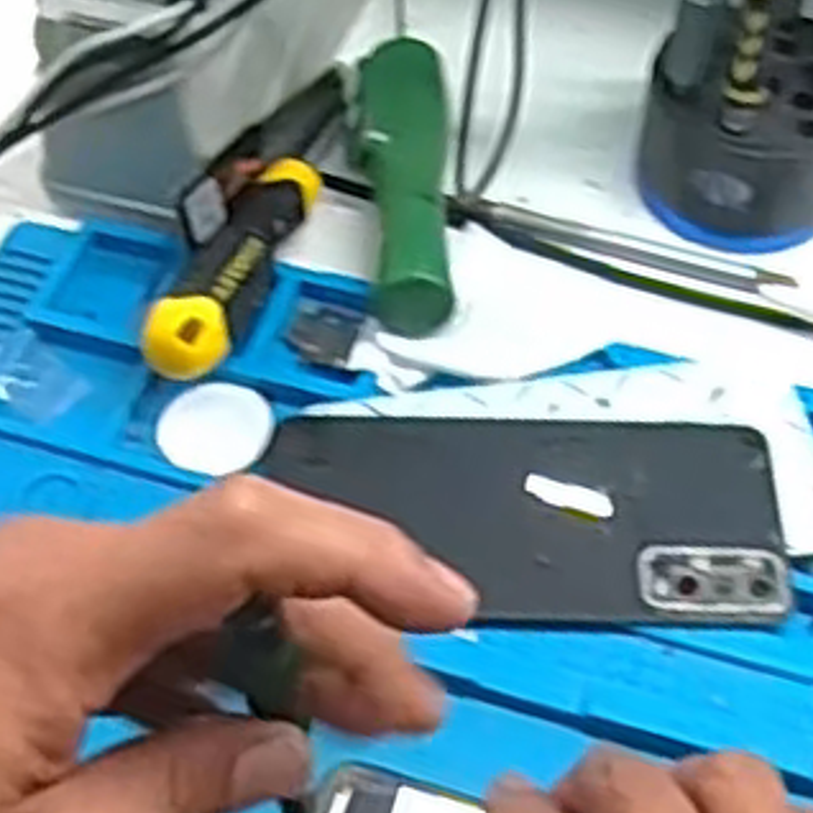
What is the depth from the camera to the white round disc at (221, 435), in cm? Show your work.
Opposite edges: (153, 427), (273, 427)
Actual span across the view: about 4.0 cm
Span in the image = 273 - 153 = 120 px
Focal length: about 1480 px
Depth = focal length * actual span / span in the image = 1480 * 4.0 / 120 = 49.3 cm
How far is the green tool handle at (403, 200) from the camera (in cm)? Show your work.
Opposite edges: (398, 36), (405, 338)
Actual span across the view: about 11.2 cm
Span in the image = sqrt((405 - 398)^2 + (338 - 36)^2) = 302 px
Depth = focal length * actual span / span in the image = 1480 * 11.2 / 302 = 54.9 cm
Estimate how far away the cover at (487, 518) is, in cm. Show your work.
Opposite edges: (250, 470), (775, 484)
Actual span across the view: about 16.2 cm
Span in the image = sqrt((775 - 250)^2 + (484 - 470)^2) = 525 px
Depth = focal length * actual span / span in the image = 1480 * 16.2 / 525 = 45.7 cm
